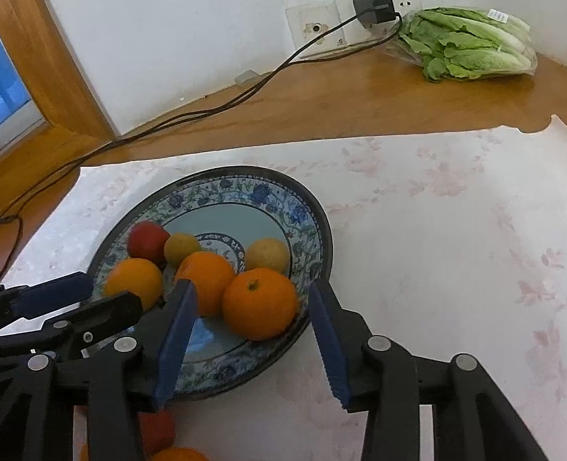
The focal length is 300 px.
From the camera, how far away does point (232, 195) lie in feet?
0.747

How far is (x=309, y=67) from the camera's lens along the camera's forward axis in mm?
413

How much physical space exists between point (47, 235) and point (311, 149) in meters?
0.313

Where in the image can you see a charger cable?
(239, 99)

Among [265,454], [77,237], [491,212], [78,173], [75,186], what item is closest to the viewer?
[265,454]

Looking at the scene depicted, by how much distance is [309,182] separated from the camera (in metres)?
0.233

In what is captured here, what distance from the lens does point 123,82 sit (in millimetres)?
385

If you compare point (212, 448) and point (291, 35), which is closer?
point (212, 448)

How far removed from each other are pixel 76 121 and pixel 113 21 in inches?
6.80

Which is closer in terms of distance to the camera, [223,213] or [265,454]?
[265,454]

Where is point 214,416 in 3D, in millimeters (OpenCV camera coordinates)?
(-32, 95, 130)

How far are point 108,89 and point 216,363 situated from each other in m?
0.445

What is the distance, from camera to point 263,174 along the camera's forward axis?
0.221 m

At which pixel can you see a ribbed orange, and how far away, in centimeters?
(260, 303), 13.1 centimeters

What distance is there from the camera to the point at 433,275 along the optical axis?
0.504 ft

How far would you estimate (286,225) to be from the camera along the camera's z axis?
0.644 feet

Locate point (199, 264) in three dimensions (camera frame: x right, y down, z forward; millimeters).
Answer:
(-42, 18, 151)

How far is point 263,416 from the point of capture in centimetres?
12.7

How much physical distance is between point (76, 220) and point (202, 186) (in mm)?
173
